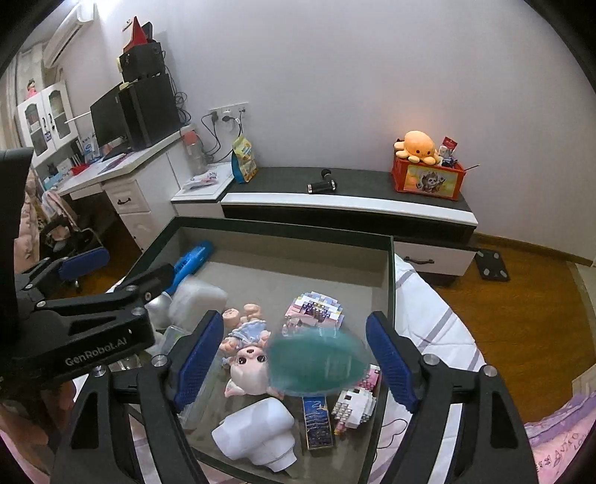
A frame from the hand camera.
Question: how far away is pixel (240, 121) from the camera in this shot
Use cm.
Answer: about 104.4 cm

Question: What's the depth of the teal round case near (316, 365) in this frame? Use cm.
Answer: about 9.8 cm

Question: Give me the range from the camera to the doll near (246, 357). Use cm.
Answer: about 16.3 cm

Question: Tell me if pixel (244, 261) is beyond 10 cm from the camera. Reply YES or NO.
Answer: YES

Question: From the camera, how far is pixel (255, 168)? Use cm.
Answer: about 117.1 cm

